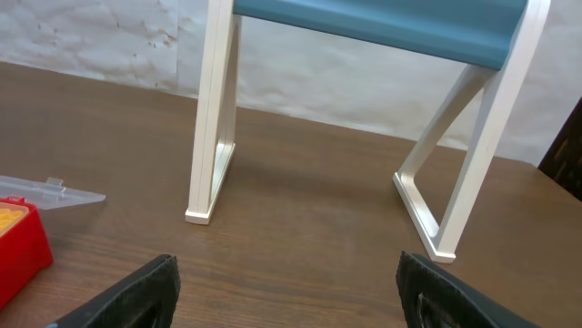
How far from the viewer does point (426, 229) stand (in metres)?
0.38

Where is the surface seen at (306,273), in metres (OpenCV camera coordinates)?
(0.017, 0.109, 0.302)

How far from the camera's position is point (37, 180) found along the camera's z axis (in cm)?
33.6

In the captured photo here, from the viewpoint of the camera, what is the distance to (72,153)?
1.278ft

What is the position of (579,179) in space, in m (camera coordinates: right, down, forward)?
(0.694, 0.031, 0.710)

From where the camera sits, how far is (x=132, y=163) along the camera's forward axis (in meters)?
0.40

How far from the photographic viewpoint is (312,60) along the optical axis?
0.58m

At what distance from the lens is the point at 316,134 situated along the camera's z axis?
585mm

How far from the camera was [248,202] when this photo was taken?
0.38m

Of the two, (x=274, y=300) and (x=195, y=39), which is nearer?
(x=274, y=300)

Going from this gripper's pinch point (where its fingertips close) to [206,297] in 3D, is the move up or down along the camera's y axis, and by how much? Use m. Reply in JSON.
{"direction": "down", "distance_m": 0.084}

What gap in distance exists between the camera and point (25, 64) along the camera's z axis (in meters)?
0.59

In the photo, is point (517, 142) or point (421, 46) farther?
point (517, 142)

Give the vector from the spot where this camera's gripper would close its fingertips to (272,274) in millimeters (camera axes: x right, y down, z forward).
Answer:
(-17, 76, 194)

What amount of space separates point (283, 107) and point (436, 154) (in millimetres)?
332

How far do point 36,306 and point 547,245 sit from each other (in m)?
0.59

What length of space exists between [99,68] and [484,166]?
0.68m

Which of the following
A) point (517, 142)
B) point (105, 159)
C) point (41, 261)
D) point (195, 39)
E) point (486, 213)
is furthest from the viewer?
point (517, 142)

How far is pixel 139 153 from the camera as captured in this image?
0.42 metres

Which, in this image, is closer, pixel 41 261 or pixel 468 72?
pixel 41 261

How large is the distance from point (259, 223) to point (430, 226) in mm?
220

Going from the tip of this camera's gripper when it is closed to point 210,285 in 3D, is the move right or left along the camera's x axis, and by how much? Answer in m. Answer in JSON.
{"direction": "left", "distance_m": 0.072}

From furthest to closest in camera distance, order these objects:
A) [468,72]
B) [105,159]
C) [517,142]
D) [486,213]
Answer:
[517,142]
[486,213]
[105,159]
[468,72]

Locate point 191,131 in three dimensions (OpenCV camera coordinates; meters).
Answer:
(-0.164, -0.057, 0.497)

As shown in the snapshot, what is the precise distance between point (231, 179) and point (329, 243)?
0.16m

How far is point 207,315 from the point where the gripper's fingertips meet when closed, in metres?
0.19

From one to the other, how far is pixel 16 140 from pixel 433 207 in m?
0.59
